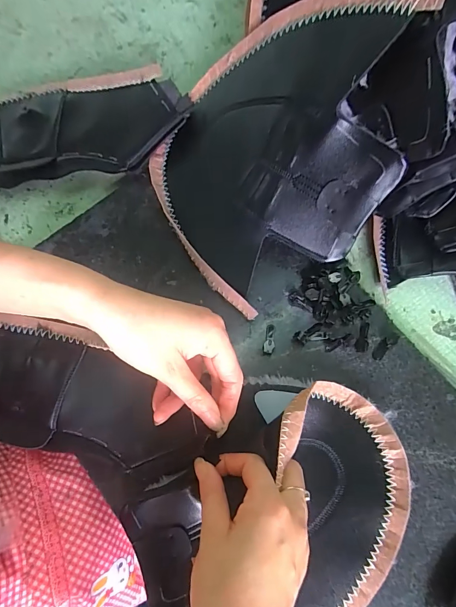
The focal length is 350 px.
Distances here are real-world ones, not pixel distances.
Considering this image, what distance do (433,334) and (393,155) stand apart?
0.565 ft

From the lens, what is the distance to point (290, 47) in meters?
0.322

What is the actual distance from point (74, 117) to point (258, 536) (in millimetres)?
423

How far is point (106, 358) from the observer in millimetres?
292

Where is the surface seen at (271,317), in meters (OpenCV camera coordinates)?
(0.039, 0.018, 0.325)

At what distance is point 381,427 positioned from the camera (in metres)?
0.273

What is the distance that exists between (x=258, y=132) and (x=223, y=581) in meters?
0.338

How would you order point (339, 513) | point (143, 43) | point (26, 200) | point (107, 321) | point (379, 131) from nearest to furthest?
1. point (107, 321)
2. point (339, 513)
3. point (379, 131)
4. point (26, 200)
5. point (143, 43)

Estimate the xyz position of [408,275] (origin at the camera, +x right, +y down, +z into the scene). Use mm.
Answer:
(170, -20, 347)

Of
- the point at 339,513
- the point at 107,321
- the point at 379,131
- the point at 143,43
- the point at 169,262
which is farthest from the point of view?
the point at 143,43

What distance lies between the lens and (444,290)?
36.4 centimetres

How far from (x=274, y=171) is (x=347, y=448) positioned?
24.0 centimetres

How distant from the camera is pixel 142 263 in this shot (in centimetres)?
34.7

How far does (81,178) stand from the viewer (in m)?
0.407

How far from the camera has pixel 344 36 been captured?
0.289 metres

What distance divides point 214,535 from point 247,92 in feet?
1.180

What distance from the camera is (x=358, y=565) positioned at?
0.784 feet

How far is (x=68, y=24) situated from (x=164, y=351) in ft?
1.548

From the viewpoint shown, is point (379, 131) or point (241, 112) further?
point (241, 112)

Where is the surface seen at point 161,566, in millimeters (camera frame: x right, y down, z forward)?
(-52, 208, 237)

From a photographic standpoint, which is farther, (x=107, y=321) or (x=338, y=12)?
(x=338, y=12)

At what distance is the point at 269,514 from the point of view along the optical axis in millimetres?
186

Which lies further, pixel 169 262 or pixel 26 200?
pixel 26 200
